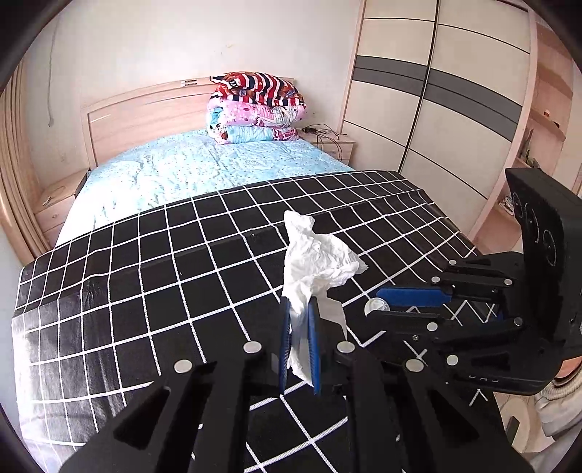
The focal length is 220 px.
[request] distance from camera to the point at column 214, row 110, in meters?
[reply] The point at column 214, row 110 sits about 1.300 m away.
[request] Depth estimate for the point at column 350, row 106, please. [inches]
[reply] Depth: 76.7 in.
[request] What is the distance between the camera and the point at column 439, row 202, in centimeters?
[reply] It's about 154.0 cm away.
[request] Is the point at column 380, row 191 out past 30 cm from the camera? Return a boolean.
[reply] True
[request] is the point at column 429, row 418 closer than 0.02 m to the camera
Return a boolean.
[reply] False
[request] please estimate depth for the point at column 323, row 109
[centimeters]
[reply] About 193.1 cm from the camera.
